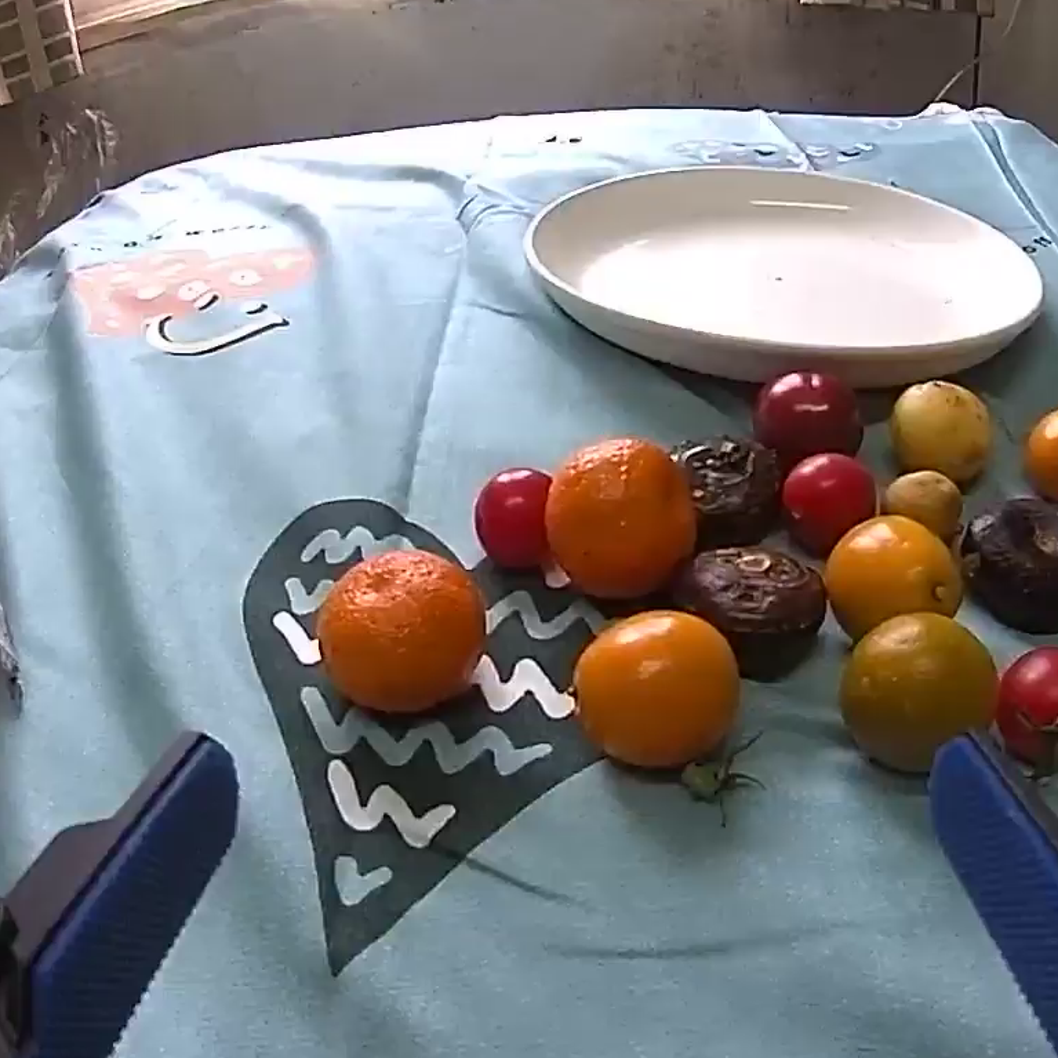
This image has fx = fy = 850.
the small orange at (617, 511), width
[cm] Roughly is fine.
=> Approx. 4 cm.
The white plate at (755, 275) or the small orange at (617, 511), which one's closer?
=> The small orange.
